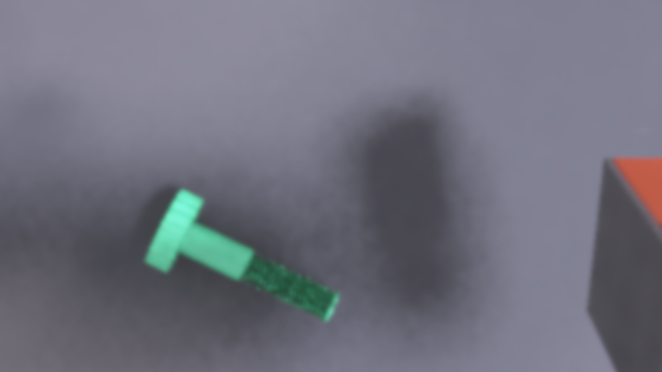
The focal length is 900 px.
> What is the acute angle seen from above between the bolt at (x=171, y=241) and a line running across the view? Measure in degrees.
26 deg
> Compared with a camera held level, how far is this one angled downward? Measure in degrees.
84 deg
